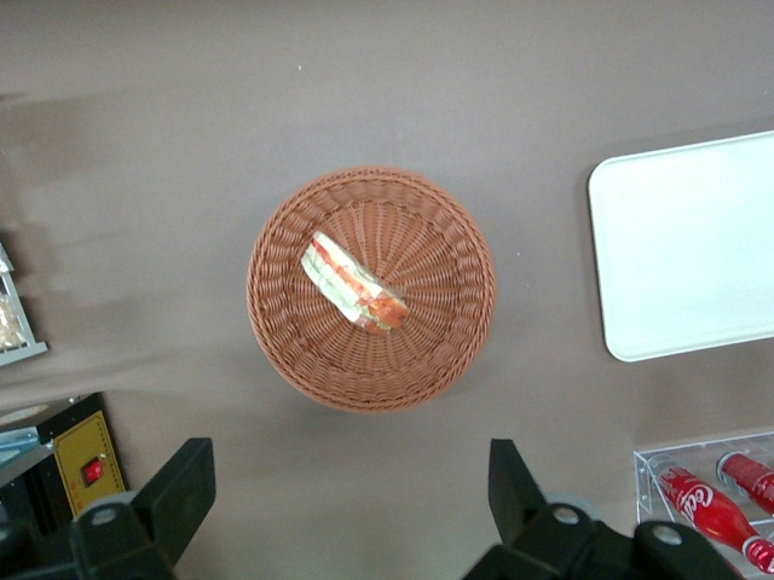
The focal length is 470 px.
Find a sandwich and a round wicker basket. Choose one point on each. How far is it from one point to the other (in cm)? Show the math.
Sandwich: at (353, 284), depth: about 50.0 cm
Round wicker basket: at (423, 352), depth: about 60.2 cm
Gap in the image plane: about 11.7 cm
Depth gap = 60.2 - 50.0 = 10.2 cm
Total distance = sqrt(gap in the image plane^2 + depth gap^2) = sqrt(11.7^2 + 10.2^2) = 15.5 cm
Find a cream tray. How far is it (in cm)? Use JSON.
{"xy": [695, 248], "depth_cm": 60.6}
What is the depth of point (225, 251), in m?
0.598
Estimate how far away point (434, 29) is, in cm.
56.9
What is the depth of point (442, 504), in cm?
64.8
